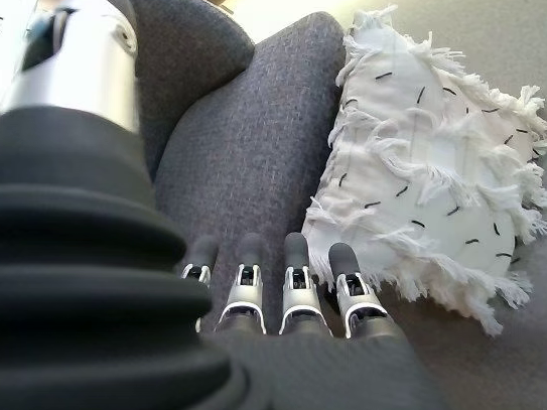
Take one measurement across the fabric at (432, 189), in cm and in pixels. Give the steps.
True span: about 35.2 cm
Opposite edges: (400, 293), (468, 75)
Span in the image = sqrt((468 - 400)^2 + (293 - 75)^2) = 228 px
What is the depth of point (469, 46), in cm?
72.1
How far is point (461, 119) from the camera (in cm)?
44.6
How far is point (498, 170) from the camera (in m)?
0.455
